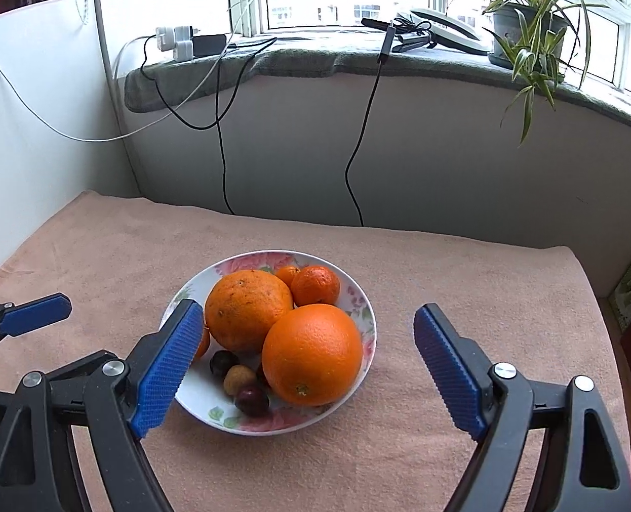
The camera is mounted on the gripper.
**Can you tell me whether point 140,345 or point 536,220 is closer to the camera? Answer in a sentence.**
That's point 140,345.

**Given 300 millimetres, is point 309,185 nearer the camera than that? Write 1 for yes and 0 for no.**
0

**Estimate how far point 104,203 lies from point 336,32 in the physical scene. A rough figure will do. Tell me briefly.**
Close to 930 millimetres.

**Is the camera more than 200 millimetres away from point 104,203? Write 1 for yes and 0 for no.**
1

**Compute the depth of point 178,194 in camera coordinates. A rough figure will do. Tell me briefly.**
592 millimetres or so.

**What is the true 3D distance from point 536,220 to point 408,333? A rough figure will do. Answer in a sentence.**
I'd say 375 millimetres.

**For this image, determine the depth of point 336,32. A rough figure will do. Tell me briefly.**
Somewhere near 881 millimetres.

